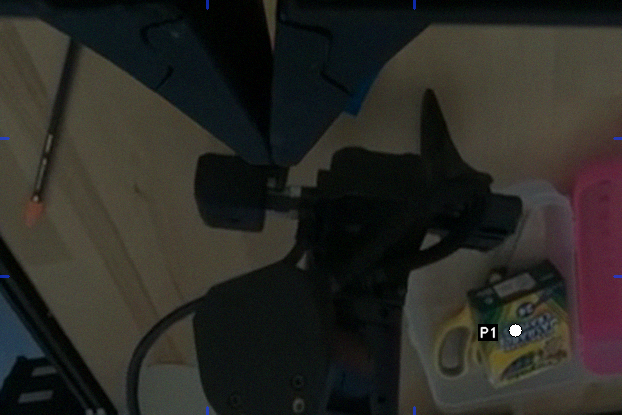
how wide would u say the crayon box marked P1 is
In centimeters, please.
About 7.9 cm.
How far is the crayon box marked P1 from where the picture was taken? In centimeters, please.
About 46.8 cm.
